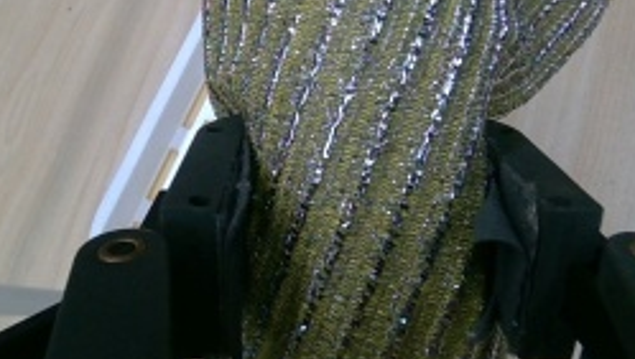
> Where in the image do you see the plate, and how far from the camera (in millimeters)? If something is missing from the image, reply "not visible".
not visible
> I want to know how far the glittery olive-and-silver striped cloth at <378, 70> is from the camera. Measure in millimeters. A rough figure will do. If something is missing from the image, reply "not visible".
82 mm
